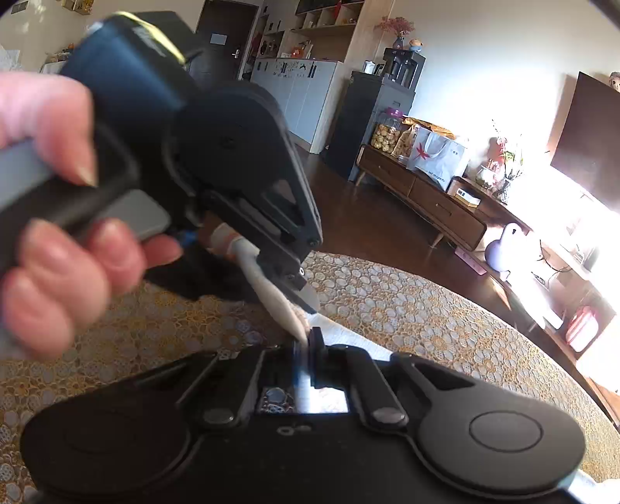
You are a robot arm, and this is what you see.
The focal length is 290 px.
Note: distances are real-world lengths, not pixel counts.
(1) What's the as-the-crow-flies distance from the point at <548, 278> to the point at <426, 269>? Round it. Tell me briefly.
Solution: approx 0.8 m
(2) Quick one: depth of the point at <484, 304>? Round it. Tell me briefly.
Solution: About 1.3 m.
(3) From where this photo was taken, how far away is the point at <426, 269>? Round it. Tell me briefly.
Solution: 1.4 m, roughly.
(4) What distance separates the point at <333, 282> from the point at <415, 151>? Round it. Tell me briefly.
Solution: 1.6 m
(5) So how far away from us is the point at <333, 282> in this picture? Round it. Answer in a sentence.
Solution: That's 0.3 m.
